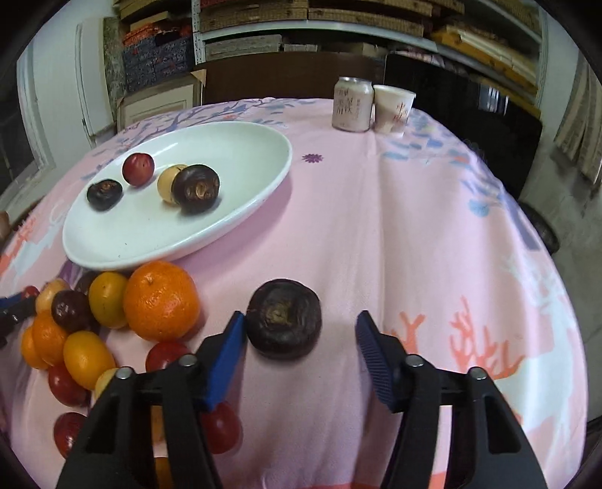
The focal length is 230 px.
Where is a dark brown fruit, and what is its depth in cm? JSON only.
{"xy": [284, 318], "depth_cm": 10.6}
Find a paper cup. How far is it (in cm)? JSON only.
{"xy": [393, 108], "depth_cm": 29.2}
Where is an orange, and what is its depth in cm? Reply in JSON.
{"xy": [161, 299], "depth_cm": 9.9}
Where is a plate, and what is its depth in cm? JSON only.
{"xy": [150, 255], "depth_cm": 11.4}
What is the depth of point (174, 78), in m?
0.84
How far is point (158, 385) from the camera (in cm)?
6.1
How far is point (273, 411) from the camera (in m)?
0.10
